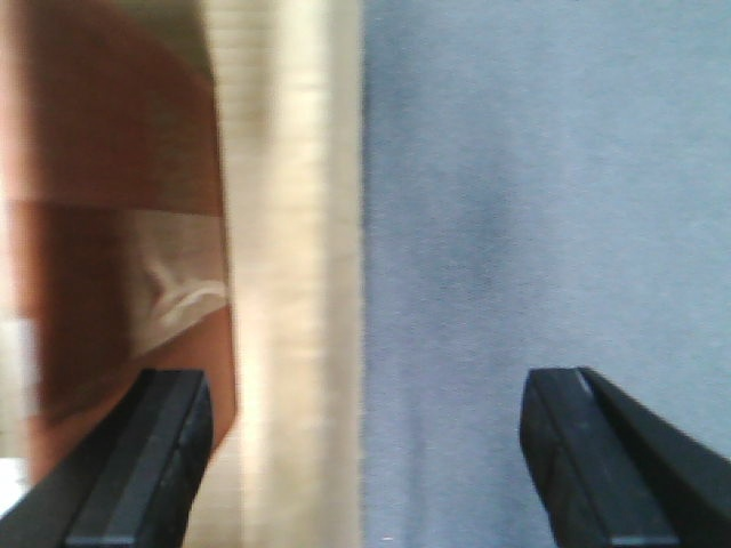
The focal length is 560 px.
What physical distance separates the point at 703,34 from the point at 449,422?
0.683 ft

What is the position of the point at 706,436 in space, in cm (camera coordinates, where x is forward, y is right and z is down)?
(26.2, 15.9, 8.3)

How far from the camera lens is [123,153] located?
0.513ft

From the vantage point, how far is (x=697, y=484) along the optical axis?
0.237 feet

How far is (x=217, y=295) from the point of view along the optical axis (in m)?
0.234

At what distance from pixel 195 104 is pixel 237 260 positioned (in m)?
0.070

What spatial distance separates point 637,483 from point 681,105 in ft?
0.732

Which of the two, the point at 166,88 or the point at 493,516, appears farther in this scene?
the point at 493,516

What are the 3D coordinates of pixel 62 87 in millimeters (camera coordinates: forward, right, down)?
(128, -67, -38)

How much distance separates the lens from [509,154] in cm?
25.8

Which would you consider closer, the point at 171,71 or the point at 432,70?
the point at 171,71

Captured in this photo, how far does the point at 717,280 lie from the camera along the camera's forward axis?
0.258 meters

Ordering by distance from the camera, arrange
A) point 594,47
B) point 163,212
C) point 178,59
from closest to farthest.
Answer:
point 163,212 → point 178,59 → point 594,47

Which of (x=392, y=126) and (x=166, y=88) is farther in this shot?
(x=392, y=126)

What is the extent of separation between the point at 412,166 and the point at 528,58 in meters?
0.070

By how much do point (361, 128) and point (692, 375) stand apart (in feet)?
0.620

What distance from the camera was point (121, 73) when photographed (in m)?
0.157

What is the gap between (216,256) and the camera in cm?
23.7

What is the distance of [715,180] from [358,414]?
0.620ft

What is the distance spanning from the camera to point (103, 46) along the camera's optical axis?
148 millimetres

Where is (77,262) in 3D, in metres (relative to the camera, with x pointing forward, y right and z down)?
(0.130, -0.064, 0.001)

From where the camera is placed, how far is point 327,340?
161mm

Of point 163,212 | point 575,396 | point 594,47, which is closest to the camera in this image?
point 575,396
